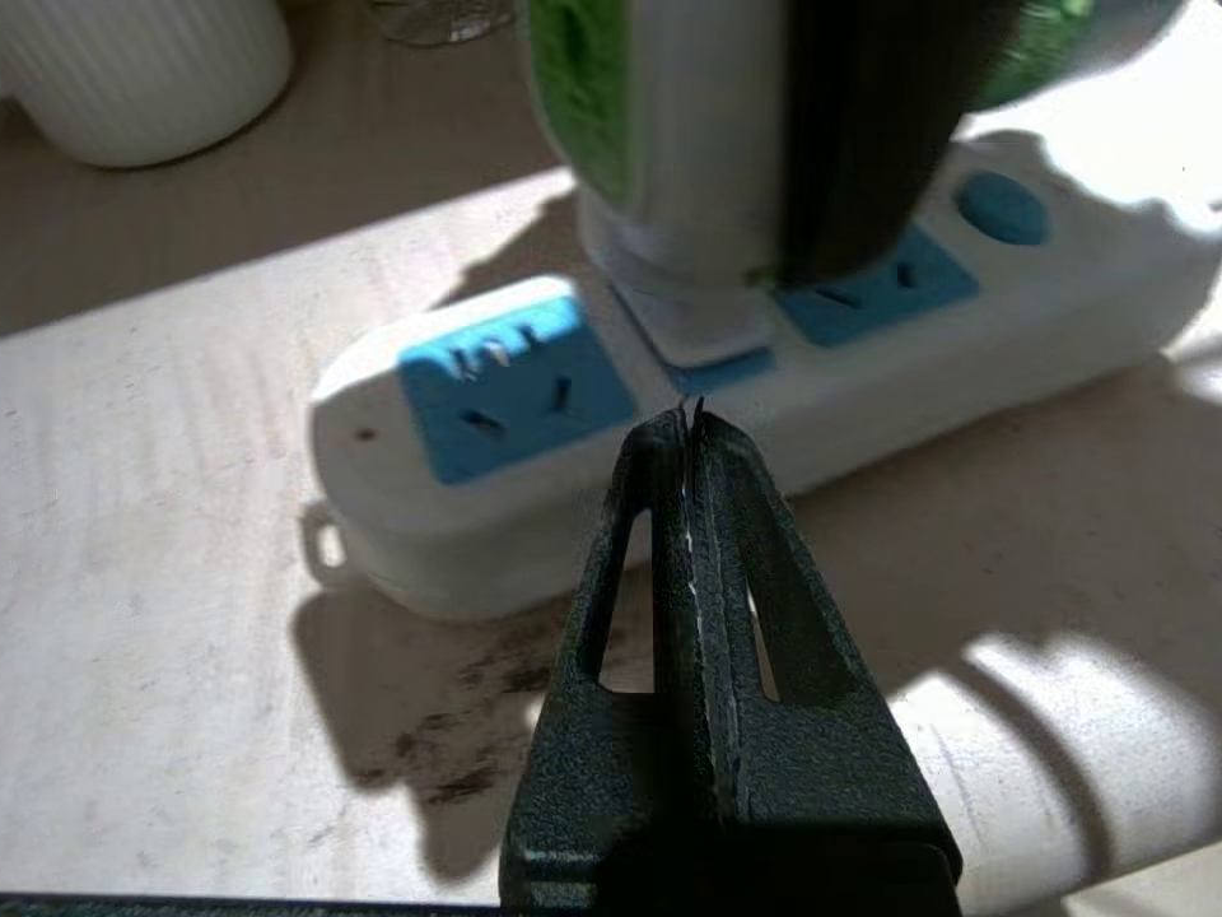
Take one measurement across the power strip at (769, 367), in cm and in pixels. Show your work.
Physical span ≈ 16.9 cm
Edges: (328, 506), (1220, 226)
Span in pixels = √((1220 − 328)² + (506 − 226)²) = 935 px
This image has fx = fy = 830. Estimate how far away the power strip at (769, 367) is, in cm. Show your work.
Distance from the camera = focal length × physical span / span in pixels = 830 × 16.9 / 935 = 15.0 cm
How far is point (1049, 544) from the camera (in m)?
0.162
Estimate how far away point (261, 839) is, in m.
0.155
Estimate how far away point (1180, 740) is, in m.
0.141
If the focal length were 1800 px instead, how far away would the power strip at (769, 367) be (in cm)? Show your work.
Distance from the camera = focal length × physical span / span in pixels = 1800 × 16.9 / 935 = 32.5 cm
